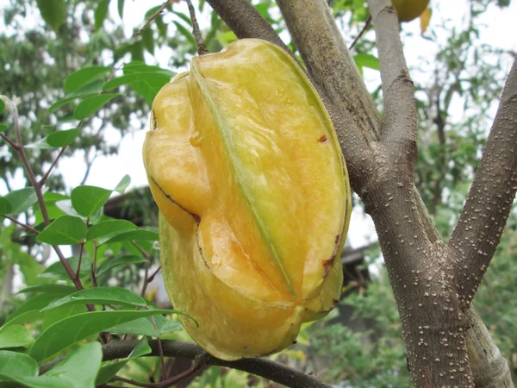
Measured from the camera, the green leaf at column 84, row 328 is twenty-two centimetres away.
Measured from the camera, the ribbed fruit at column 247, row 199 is twenty-four centimetres away.
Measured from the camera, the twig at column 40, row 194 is thirty-three centimetres away.
